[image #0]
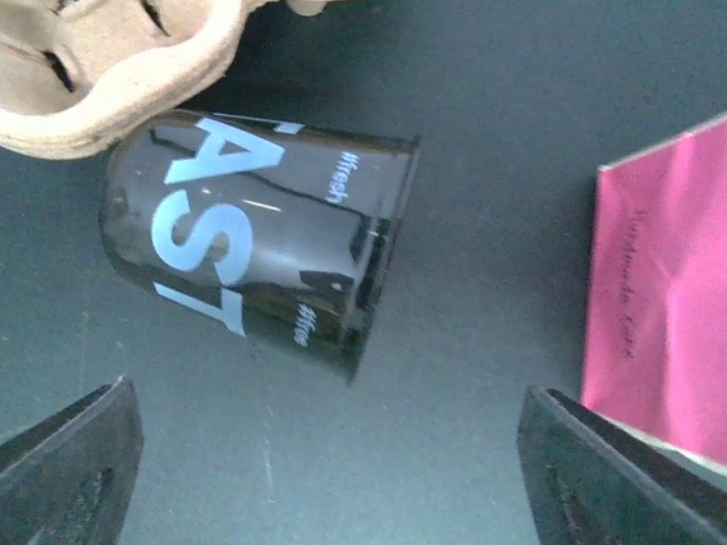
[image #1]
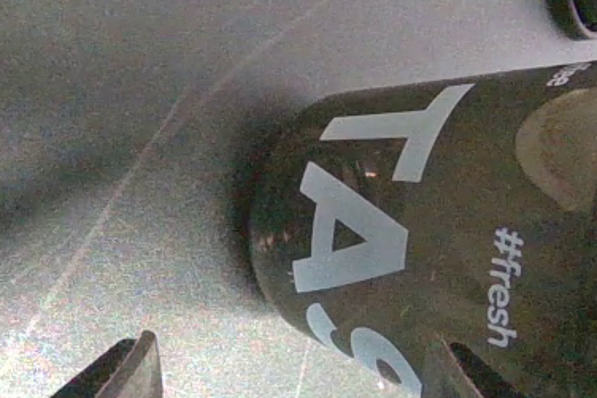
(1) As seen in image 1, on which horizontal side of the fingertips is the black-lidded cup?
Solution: right
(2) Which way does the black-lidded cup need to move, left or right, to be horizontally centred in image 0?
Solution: right
